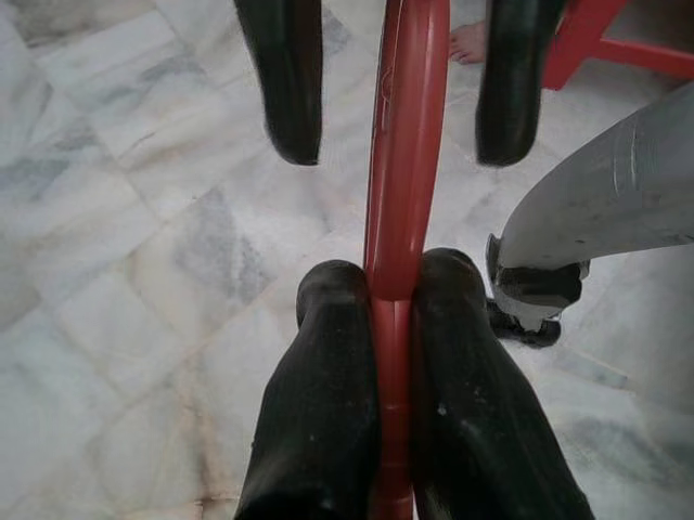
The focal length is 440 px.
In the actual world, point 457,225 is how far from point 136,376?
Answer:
67.3 centimetres
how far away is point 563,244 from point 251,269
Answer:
About 61.7 centimetres apart.
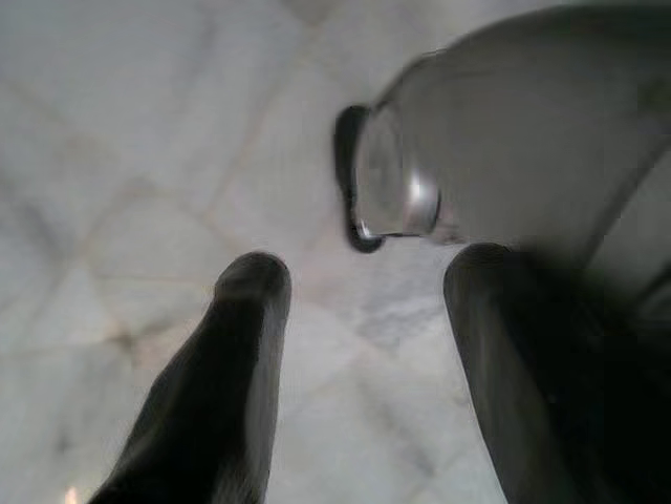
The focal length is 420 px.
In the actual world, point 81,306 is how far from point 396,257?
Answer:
45.9 centimetres
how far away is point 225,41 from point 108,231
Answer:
About 29.7 centimetres apart.
